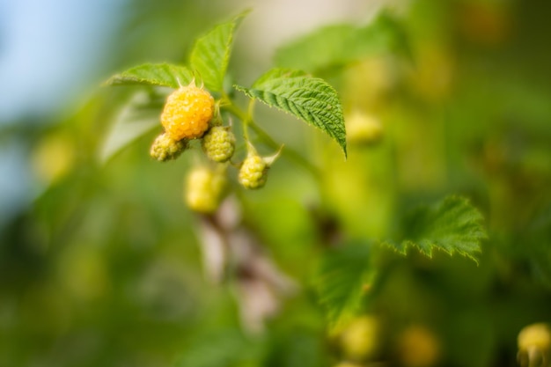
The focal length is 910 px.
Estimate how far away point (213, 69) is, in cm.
29.9
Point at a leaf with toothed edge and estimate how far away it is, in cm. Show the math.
Location: (302, 99)
Opposite edges: (260, 77), (343, 121)
Size in the image = √((343 - 260)² + (121 - 77)²) = 94 px
True size ≈ 2.9 cm
Distance = focal length × true size / size in the image = 910 × 2.9 / 94 = 28.1 cm
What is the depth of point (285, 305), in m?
0.385
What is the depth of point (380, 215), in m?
0.408
